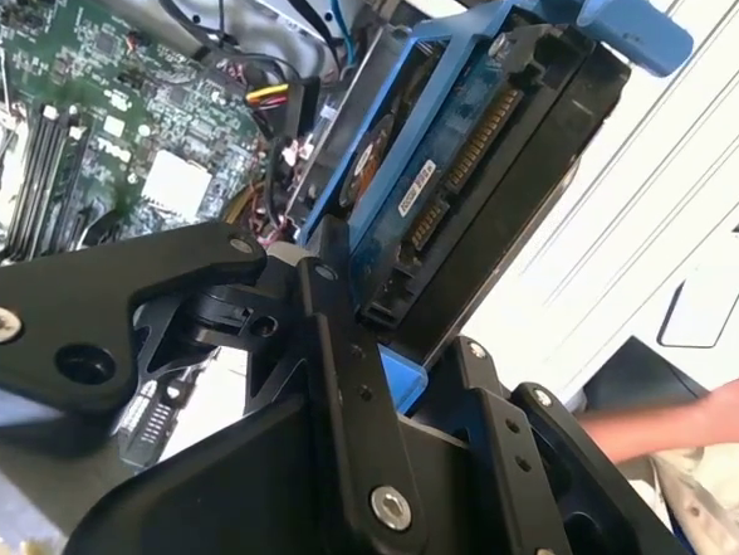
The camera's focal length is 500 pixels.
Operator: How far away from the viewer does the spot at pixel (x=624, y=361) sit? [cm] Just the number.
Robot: 70.7
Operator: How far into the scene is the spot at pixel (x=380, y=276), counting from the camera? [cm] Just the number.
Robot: 11.2
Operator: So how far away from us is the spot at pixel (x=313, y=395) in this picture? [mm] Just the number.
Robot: 81
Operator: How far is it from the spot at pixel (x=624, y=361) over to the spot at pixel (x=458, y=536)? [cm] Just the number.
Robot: 72.8
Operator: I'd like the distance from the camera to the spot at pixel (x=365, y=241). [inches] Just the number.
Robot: 5.2
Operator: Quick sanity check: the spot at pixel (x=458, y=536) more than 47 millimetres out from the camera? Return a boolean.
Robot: true
